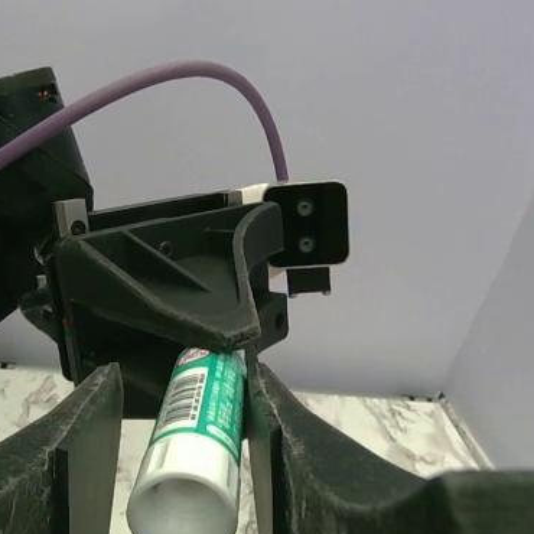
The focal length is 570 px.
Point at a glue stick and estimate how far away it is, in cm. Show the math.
Location: (182, 508)
Edges: (145, 453), (238, 459)
Apparent size = √((238 − 145)² + (459 − 453)²) = 93 px
Physical size ≈ 1.8 cm
Distance = focal length × physical size ÷ apparent size = 570 × 1.8 ÷ 93 = 11.0 cm
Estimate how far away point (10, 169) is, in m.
0.259
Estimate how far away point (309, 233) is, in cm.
28.0
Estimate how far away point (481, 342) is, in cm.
82.3
